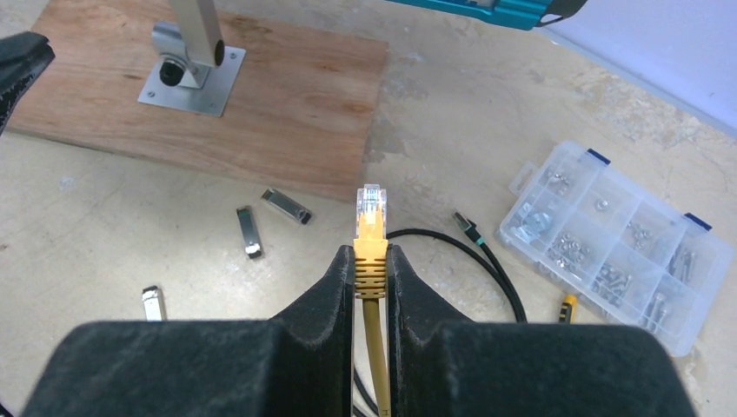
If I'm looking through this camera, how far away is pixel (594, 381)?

32 millimetres

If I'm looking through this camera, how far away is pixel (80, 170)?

418 millimetres

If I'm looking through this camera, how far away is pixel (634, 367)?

33 millimetres

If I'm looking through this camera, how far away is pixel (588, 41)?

520 millimetres

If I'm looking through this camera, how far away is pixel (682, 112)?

482 millimetres

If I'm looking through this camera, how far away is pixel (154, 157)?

417 millimetres

